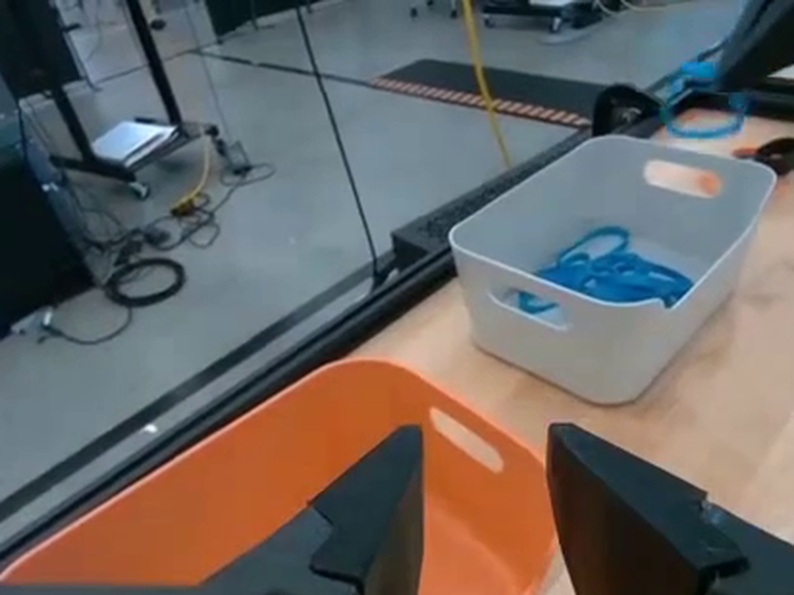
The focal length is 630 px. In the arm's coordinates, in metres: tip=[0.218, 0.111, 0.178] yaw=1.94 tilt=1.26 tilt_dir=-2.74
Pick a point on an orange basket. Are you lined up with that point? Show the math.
Orange basket: at (216, 499)
Going straight down, the gripper lands: below the picture
Error right in the picture ≈ -0.122 m
Error up in the picture ≈ 0.112 m
Picture right, in the arm's axes = (cos(yaw), sin(yaw)) = (cos(1.94), sin(1.94)) = (-0.361, 0.933)
Picture up, in the arm's axes = (-sin(yaw), cos(yaw)) = (-0.933, -0.361)
Move = error right × picture right + error up × picture up = -0.122 × (-0.361, 0.933) + 0.112 × (-0.933, -0.361) = (-0.060, -0.154) m
New position = tip + move = (0.218, 0.111) + (-0.060, -0.154) = (0.158, -0.043) m
Distance to move = √((-0.060)² + (-0.154)²) = 0.165 m
Lined up (within 0.02 m)? 0.165 ≥ 0.02, so no
